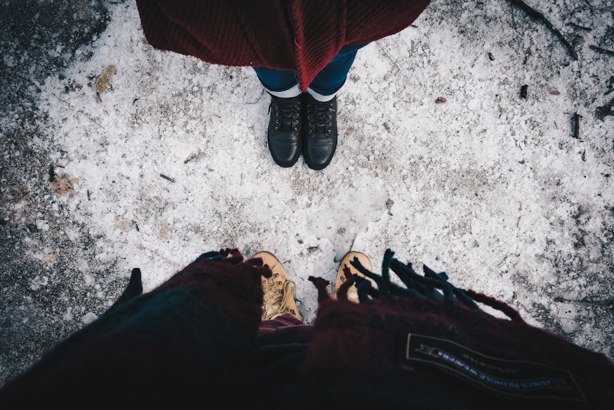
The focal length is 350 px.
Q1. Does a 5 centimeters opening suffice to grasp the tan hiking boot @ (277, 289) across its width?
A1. No

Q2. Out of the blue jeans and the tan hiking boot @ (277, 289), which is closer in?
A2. blue jeans

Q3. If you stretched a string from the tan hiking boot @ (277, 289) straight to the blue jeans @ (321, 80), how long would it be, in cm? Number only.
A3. 60.3

